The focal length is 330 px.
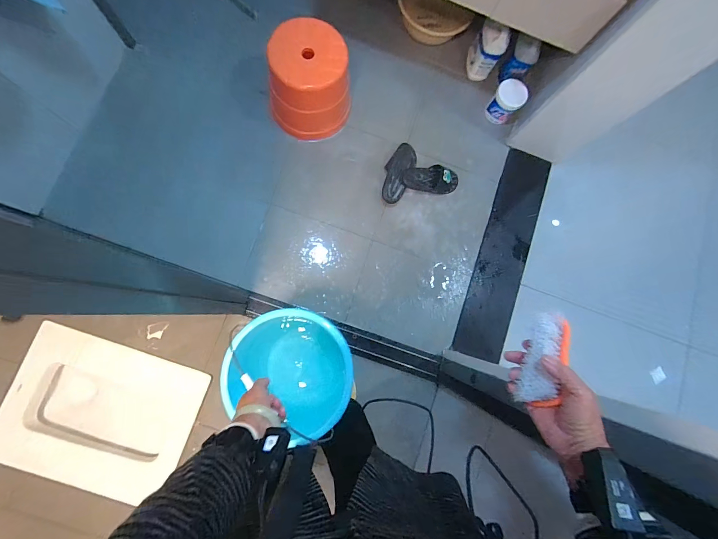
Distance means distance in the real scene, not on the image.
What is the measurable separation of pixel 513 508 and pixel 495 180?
41.86 inches

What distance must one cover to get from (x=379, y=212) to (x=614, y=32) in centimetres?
83.5

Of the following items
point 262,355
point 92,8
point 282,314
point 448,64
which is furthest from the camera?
point 448,64

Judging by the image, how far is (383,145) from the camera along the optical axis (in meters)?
1.25

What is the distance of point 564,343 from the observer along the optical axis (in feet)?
1.39

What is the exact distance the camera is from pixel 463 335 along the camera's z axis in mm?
1198

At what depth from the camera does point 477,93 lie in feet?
4.31

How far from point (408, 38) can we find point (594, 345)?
5.235 feet

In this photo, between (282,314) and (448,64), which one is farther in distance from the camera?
(448,64)

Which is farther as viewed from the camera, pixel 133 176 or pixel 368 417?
pixel 133 176

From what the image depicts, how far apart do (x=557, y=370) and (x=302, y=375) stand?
693 millimetres

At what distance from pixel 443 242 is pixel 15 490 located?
1601 mm

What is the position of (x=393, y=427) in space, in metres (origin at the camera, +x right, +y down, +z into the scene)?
(0.101, 0.470, 0.977)

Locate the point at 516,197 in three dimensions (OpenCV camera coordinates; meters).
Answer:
(0.611, -0.279, 1.274)

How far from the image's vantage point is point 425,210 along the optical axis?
4.059 feet

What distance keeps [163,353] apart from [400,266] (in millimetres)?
875

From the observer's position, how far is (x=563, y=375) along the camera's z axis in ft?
1.28

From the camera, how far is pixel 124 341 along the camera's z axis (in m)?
1.12

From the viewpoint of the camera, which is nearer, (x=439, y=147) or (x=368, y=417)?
(x=368, y=417)

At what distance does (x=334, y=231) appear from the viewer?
121.2cm

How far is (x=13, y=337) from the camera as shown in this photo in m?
1.02

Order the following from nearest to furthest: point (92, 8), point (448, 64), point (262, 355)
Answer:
point (262, 355) < point (92, 8) < point (448, 64)

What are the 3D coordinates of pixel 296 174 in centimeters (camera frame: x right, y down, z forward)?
(-24.2, -37.0, 128.0)
